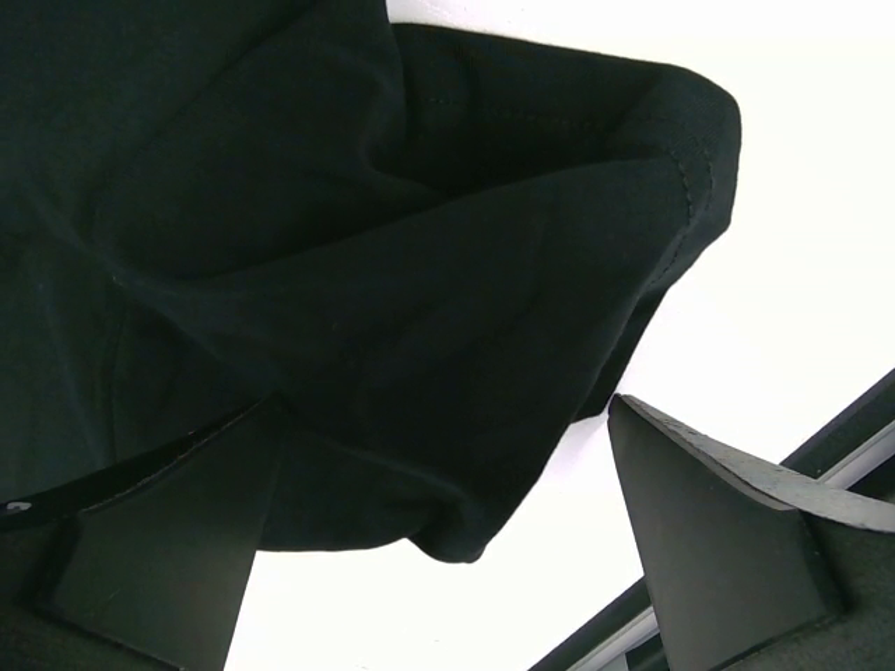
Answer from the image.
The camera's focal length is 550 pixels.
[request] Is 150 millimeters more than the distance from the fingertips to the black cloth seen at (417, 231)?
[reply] yes
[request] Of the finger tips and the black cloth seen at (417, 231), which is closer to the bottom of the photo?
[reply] the finger tips
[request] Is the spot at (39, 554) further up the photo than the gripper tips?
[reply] no
